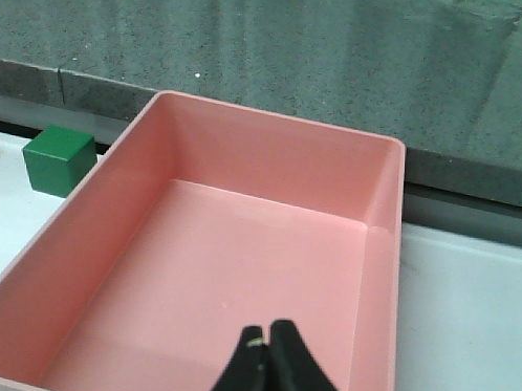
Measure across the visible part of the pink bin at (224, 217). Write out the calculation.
Physical size ≈ 24.9 cm
Opposite edges: (0, 277), (396, 295)
Size in pixels = √((396 - 0)² + (295 - 277)²) = 396 px
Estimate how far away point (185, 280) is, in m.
0.455
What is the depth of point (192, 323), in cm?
42.2
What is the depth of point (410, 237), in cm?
54.1
